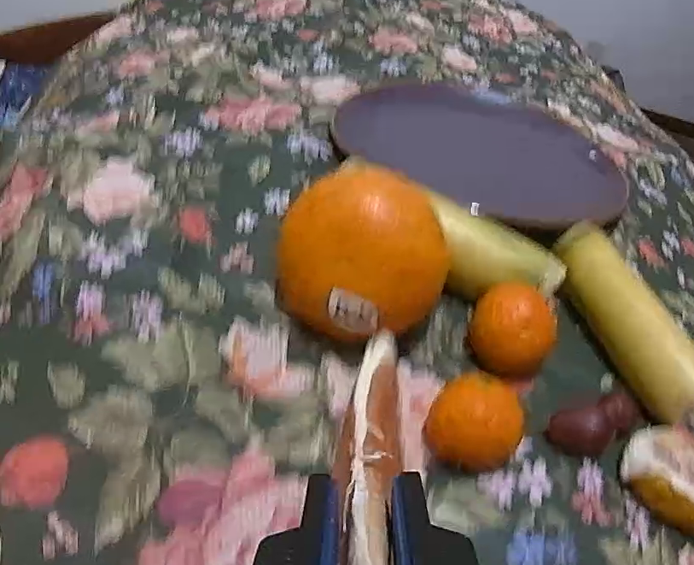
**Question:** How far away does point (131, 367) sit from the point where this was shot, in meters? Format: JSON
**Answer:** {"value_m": 0.167}

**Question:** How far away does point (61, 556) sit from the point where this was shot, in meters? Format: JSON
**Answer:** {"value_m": 0.127}

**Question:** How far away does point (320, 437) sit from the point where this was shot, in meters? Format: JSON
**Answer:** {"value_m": 0.174}

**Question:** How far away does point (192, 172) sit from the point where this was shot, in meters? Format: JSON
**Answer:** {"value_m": 0.265}

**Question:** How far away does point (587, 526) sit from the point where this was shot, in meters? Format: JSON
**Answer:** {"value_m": 0.156}

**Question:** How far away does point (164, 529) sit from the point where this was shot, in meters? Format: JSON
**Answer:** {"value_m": 0.134}

